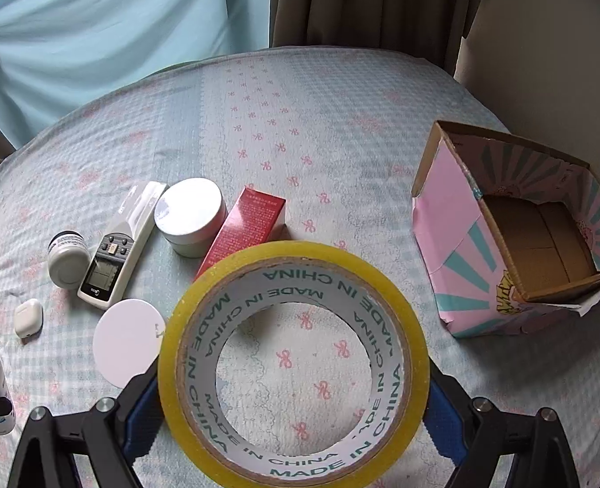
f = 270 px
The yellow tape roll at pixel 291,368 is how far from the camera? I need it in cm. Tell me briefly.
=> 20.0 centimetres or so.
For the log: distance between pixel 112,415 and pixel 89,312? I need it in cm. Tell me briefly.
=> Straight line: 23.0 centimetres.
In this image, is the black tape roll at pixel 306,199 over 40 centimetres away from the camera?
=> I can't find the black tape roll in this picture.
